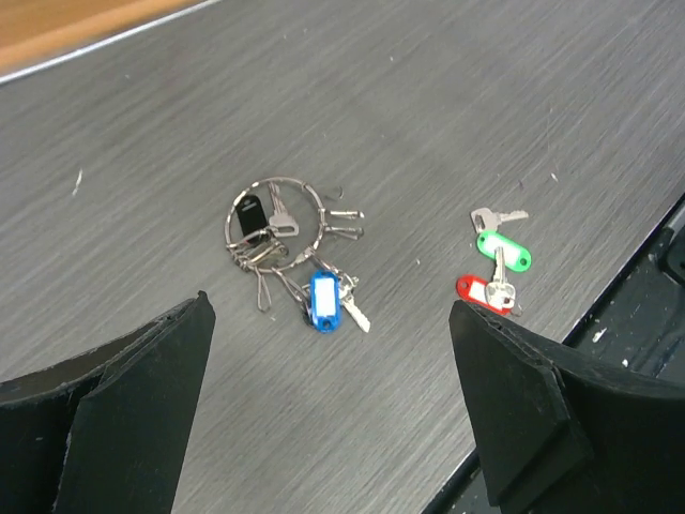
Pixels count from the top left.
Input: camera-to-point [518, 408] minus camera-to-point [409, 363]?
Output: -23.1 centimeters.
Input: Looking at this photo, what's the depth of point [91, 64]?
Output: 38.3 centimeters.
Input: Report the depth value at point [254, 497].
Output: 28.7 centimeters.
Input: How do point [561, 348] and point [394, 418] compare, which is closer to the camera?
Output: Point [561, 348].
